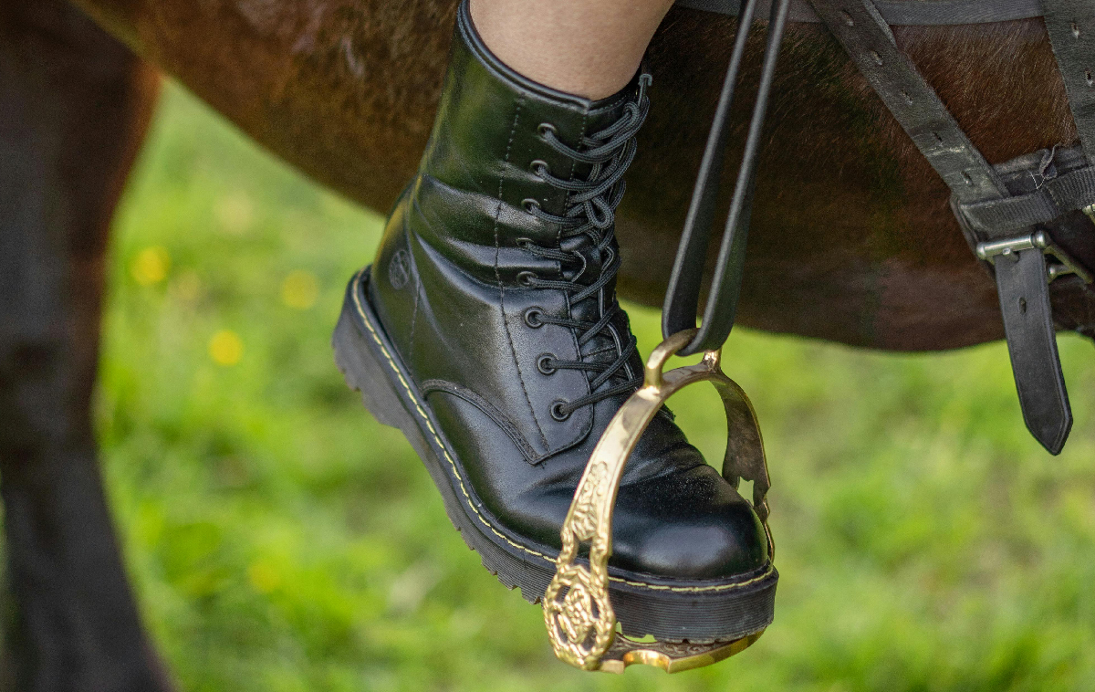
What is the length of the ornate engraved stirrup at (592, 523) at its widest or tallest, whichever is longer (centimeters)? Looks like 16 cm.
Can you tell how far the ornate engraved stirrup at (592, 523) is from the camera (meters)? I'd estimate 0.64 m.
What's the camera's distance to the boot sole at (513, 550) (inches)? Maybe 28 in.
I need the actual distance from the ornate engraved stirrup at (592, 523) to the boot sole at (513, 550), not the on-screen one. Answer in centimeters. My estimate is 8 cm.
